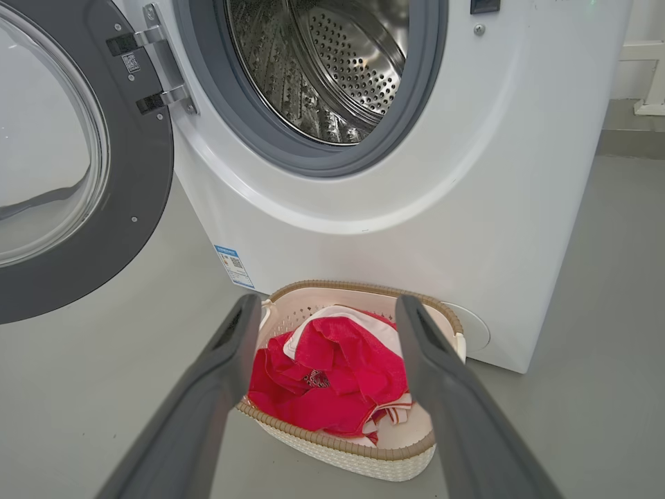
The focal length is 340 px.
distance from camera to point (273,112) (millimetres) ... 535
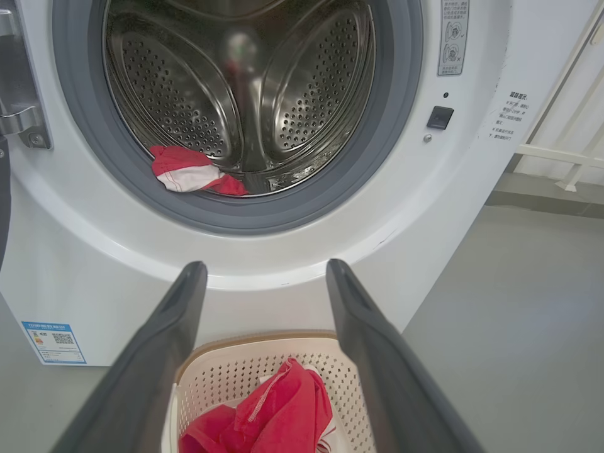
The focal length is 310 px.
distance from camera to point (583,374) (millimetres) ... 786
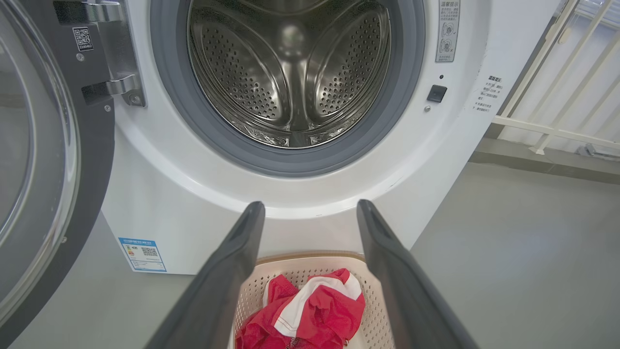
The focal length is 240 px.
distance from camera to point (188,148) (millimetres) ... 370
